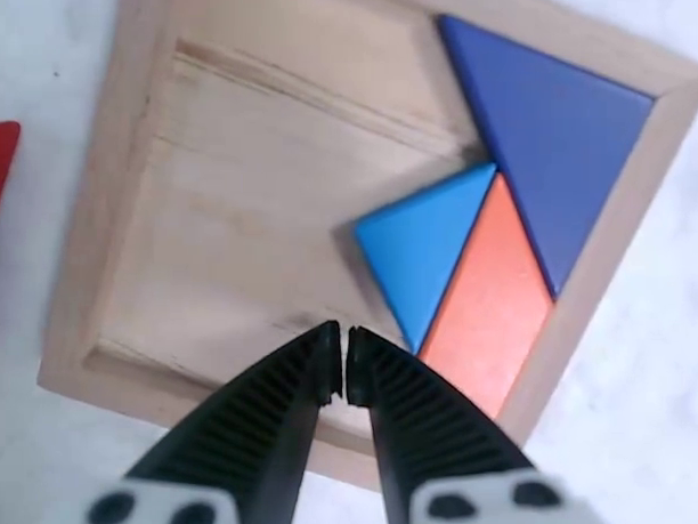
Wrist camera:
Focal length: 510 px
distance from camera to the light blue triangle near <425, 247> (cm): 11.3
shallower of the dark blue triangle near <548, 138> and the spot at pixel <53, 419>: dark blue triangle near <548, 138>
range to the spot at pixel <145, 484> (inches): 3.0
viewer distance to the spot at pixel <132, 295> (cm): 12.7
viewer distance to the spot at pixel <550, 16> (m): 0.102
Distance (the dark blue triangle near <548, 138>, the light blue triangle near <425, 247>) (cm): 3.4
